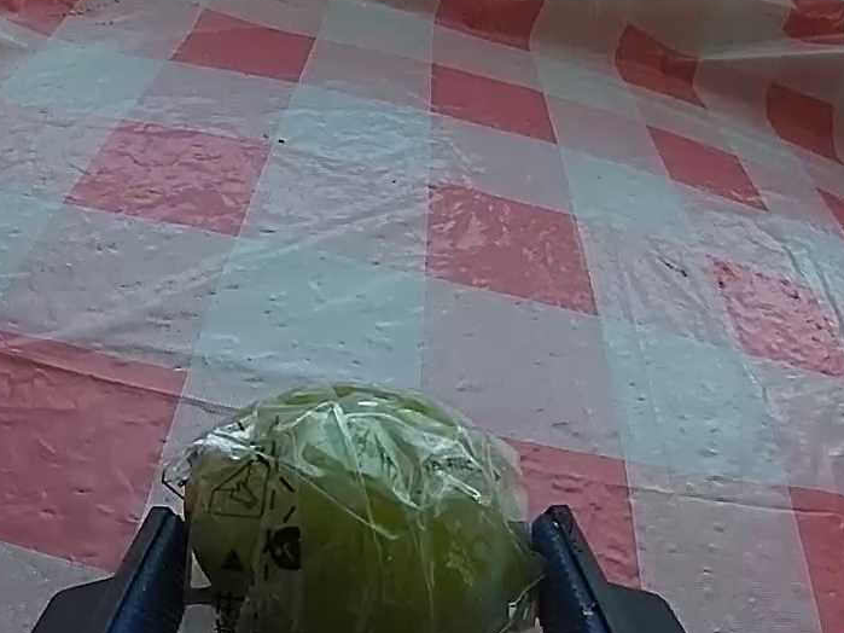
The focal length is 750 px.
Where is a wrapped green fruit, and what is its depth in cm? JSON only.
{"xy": [359, 567], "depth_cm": 9.5}
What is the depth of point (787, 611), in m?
0.16
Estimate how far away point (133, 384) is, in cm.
17.2
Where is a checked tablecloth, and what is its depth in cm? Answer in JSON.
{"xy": [238, 163], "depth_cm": 24.6}
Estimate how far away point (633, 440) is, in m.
0.19
